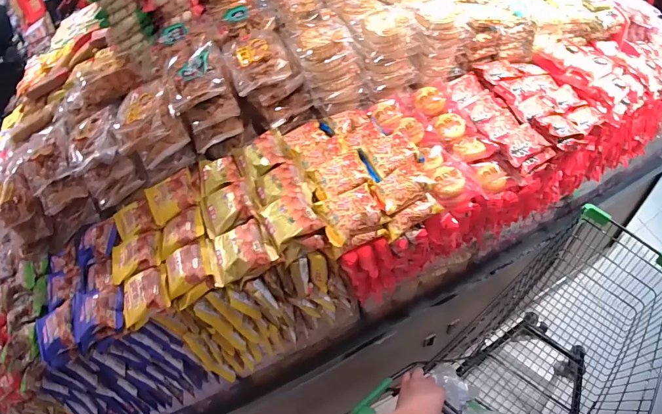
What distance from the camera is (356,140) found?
0.679 m

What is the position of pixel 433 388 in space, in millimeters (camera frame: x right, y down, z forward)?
(155, 297, 594)

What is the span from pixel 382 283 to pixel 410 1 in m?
0.538

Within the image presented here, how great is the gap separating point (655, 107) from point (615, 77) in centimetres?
17.4

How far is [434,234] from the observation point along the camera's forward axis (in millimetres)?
646

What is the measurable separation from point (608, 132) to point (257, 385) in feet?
3.160

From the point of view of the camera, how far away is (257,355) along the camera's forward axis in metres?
0.697

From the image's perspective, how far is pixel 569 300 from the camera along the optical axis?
108.8cm

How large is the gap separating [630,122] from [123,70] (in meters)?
1.102

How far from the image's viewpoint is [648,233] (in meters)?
1.640

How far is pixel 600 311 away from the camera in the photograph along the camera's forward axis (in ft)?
3.363

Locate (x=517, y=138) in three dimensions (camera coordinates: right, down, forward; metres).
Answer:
(0.320, -0.124, 0.644)

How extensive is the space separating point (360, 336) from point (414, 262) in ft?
1.069

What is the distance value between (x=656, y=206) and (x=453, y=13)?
6.532 ft

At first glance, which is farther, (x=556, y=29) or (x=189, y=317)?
(x=556, y=29)

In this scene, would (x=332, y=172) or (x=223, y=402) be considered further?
(x=223, y=402)

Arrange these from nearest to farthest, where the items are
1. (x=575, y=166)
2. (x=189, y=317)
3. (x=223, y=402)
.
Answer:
1. (x=189, y=317)
2. (x=575, y=166)
3. (x=223, y=402)

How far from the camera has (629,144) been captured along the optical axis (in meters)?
0.807

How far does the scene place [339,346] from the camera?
88.6 cm

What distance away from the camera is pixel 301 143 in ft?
2.210

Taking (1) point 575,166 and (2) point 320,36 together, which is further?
(1) point 575,166

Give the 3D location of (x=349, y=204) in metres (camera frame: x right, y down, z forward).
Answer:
(0.026, -0.003, 0.568)

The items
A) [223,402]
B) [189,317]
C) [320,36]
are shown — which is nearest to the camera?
[189,317]
